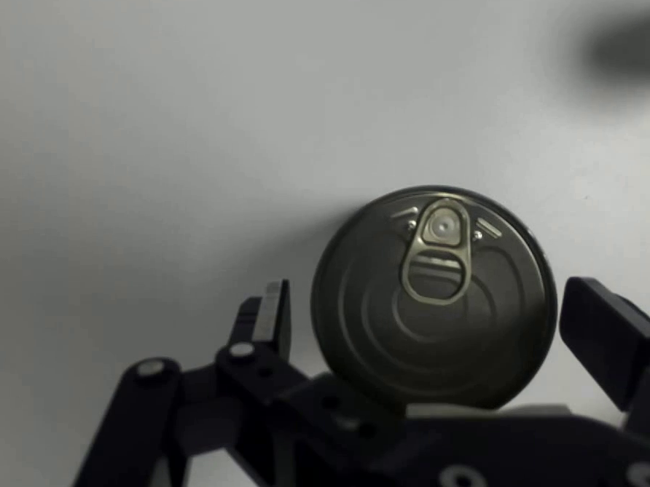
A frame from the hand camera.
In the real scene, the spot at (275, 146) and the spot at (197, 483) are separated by 19 centimeters, point to point.
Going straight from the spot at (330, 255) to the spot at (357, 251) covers 1 centimeter.
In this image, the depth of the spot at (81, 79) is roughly 27 centimeters.
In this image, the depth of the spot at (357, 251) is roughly 15 centimeters.
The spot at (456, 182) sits 25 centimeters from the camera.
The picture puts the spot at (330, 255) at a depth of 16 centimeters.
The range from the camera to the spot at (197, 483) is 27 centimeters.
